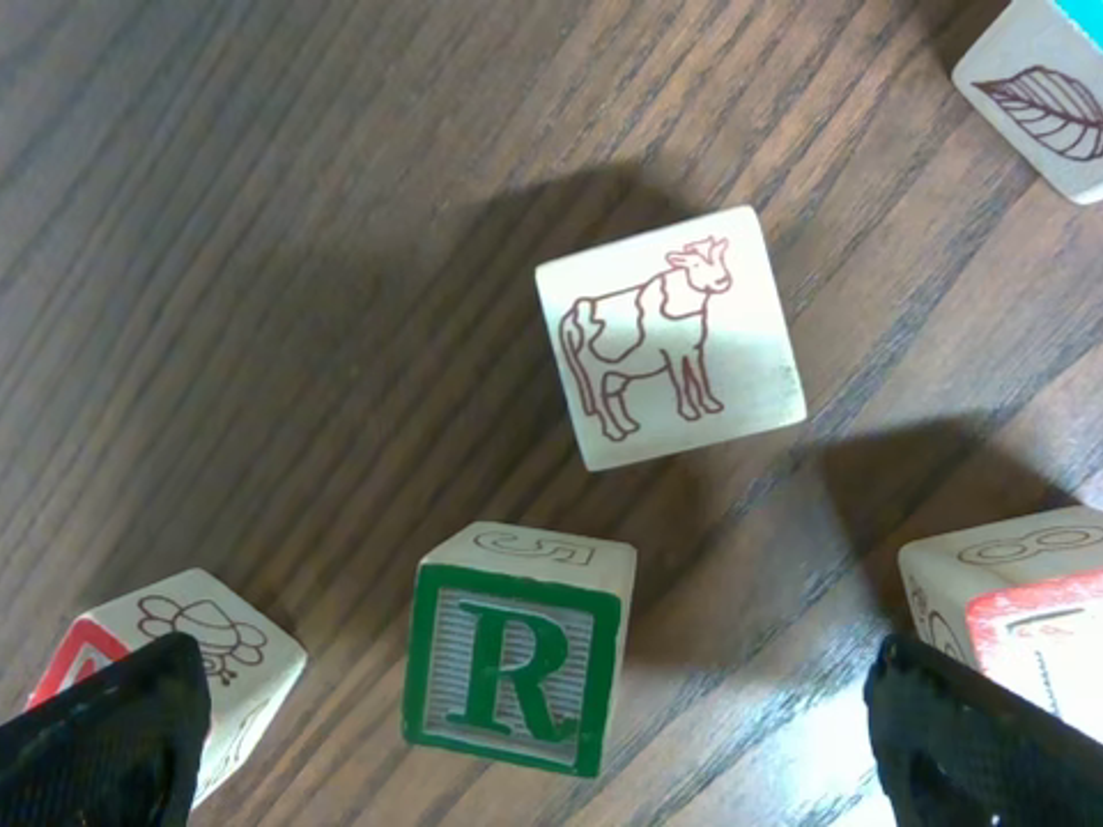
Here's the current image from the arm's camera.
[request] If a cover slid in from the right edge of the image, would the cube at (520,609) be hidden before or after the red-lettered block at (1083,605)?
[reply] after
[request] Which half of the picture (left or right) would you mask so that the red-lettered block at (1083,605) stays visible?
[reply] left
